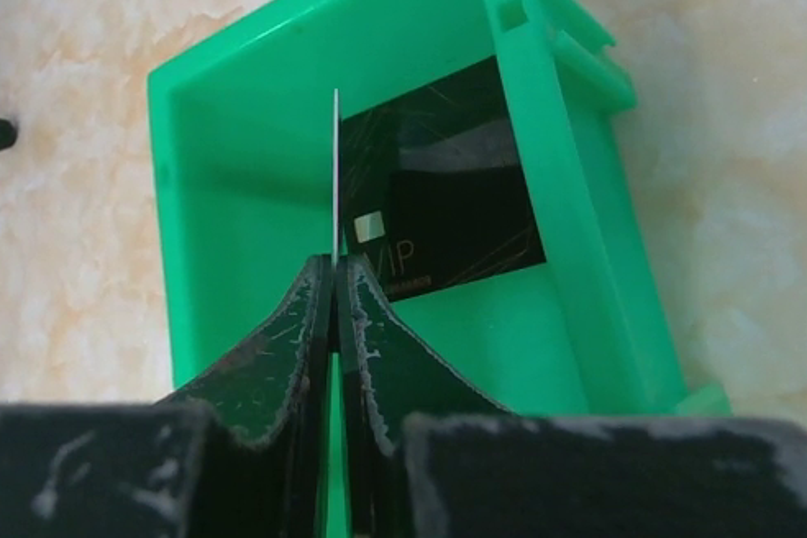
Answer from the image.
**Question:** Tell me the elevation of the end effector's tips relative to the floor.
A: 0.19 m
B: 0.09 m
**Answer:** B

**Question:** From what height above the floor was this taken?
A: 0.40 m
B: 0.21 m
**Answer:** B

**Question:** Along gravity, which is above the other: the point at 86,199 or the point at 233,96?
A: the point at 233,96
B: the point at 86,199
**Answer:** A

